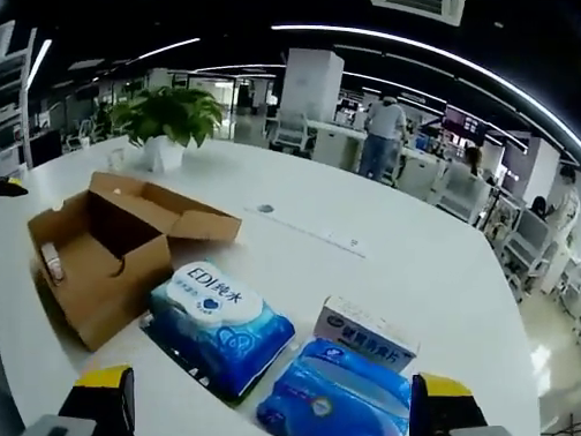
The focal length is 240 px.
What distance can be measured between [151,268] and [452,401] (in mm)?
299

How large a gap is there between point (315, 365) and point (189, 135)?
29.12 inches

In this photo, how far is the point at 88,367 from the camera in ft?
0.527

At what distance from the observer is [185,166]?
0.793 m

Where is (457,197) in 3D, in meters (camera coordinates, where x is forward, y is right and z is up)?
(2.126, 1.734, 0.291)

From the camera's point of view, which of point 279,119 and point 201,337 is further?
point 279,119

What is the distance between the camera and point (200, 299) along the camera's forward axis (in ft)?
0.691

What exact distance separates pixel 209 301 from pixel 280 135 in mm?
3405

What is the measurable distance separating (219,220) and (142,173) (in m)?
0.561

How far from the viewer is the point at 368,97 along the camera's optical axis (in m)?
5.401

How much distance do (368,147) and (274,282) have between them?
101.95 inches

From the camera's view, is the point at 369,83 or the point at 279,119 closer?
the point at 279,119

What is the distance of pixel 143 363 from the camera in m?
0.191

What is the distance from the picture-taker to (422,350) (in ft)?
0.877

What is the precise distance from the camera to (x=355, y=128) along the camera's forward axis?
15.543ft

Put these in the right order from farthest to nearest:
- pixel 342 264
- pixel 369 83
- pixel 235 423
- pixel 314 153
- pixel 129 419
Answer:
pixel 369 83 > pixel 314 153 > pixel 342 264 > pixel 235 423 > pixel 129 419

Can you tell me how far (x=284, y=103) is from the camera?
502.2 cm

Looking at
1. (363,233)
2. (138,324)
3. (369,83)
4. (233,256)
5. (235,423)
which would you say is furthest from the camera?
(369,83)

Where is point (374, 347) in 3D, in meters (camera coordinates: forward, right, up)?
(0.217, 0.090, -0.131)

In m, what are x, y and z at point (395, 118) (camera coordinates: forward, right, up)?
(2.313, 1.129, 1.115)

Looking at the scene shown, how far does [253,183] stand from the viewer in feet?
2.299

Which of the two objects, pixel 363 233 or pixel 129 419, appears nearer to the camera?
pixel 129 419

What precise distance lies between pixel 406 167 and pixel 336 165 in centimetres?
91.9
